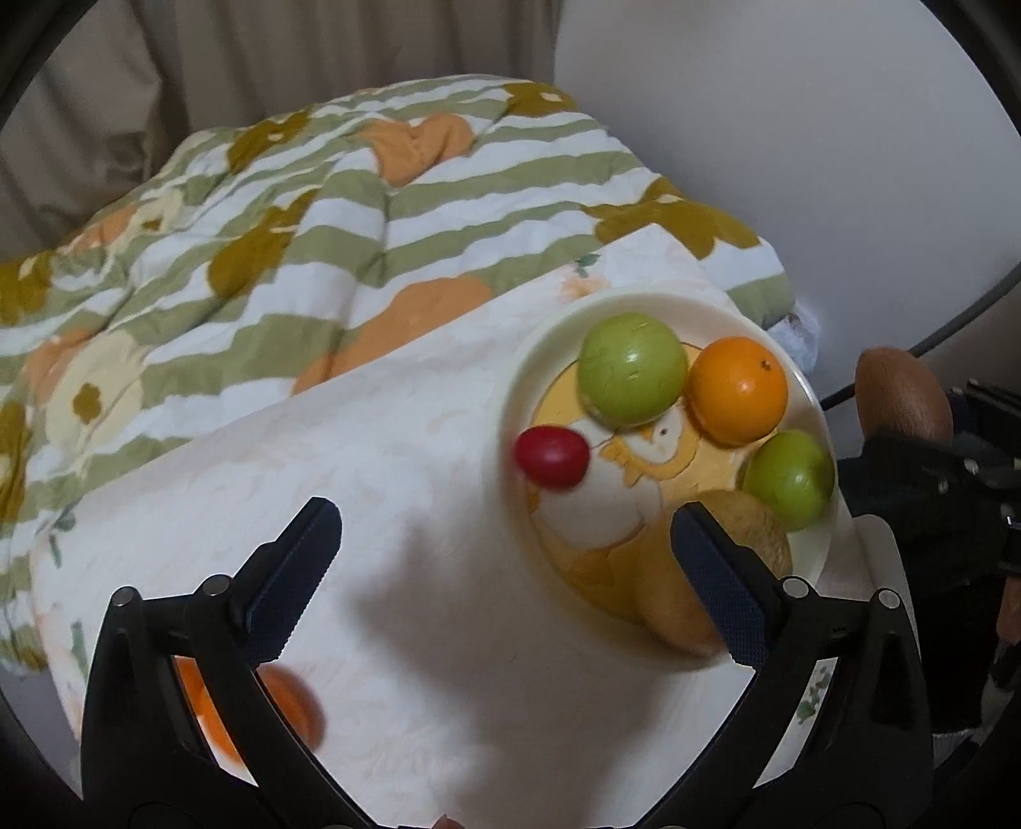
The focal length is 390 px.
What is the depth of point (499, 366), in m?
0.22
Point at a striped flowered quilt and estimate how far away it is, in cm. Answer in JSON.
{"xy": [292, 249], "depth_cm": 40.6}
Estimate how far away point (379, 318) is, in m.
0.42
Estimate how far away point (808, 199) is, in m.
0.47
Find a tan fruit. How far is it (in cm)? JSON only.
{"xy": [668, 602], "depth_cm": 11.7}
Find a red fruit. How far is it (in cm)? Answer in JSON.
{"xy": [551, 456], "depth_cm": 16.5}
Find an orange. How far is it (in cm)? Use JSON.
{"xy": [735, 393], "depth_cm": 16.5}
